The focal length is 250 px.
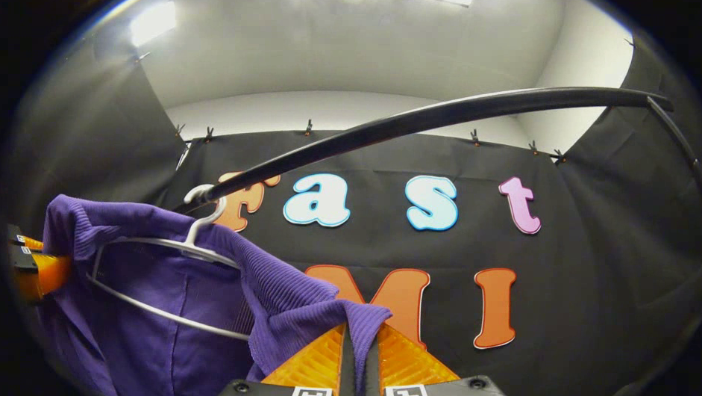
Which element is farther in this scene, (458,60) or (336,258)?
(458,60)

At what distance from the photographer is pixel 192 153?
1065 millimetres

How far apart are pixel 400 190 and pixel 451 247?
313 millimetres

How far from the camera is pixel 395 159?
39.97 inches

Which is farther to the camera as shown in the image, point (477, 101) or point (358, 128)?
point (358, 128)

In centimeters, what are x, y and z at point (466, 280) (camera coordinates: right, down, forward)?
(37.1, 29.3, 66.2)

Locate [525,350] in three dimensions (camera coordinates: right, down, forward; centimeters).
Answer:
(60.7, 57.8, 49.6)

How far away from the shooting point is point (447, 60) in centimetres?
182.9

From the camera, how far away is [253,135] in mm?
1119

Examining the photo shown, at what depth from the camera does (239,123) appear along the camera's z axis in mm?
2046

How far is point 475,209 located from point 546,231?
0.361 meters

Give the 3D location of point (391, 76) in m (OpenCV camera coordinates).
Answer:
(0.389, -1.388, 2.107)

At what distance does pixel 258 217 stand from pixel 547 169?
141.8 centimetres

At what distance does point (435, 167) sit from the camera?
982 mm

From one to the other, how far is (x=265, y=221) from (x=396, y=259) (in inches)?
18.81

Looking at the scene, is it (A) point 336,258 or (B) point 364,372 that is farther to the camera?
(A) point 336,258

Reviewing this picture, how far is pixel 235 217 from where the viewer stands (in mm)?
835

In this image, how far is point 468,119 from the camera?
0.137 metres

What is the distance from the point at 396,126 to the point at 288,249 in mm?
685

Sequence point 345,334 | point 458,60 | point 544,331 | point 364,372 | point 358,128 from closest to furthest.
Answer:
point 364,372 → point 345,334 → point 358,128 → point 544,331 → point 458,60

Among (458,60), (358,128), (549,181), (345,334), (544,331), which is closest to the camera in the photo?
(345,334)

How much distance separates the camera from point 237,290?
0.713 ft

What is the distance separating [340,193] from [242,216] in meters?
0.385
